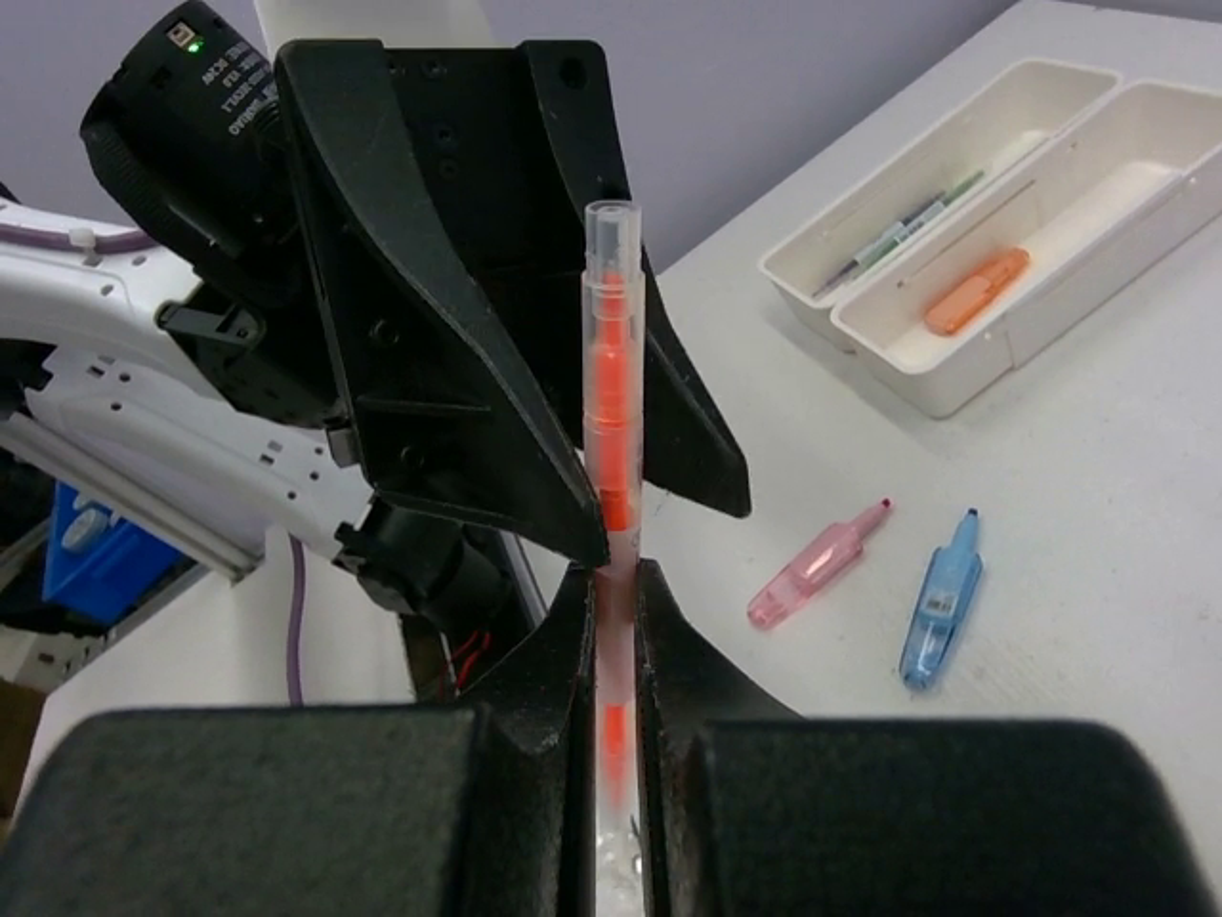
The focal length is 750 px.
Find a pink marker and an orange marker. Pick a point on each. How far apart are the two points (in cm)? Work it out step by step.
Pink marker: pixel (837, 545), depth ≈ 47.0 cm
Orange marker: pixel (1003, 268), depth ≈ 52.8 cm
Difference in the image plane ≈ 23.3 cm
Depth difference = 52.8 - 47.0 = 5.8 cm
Distance = √(difference in the image plane² + depth difference²) = √(23.3² + 5.8²) = 24.0 cm
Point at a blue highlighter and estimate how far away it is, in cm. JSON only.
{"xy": [948, 591], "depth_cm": 41.6}
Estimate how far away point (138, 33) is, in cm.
53.4
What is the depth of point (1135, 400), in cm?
44.2
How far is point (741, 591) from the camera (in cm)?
49.8
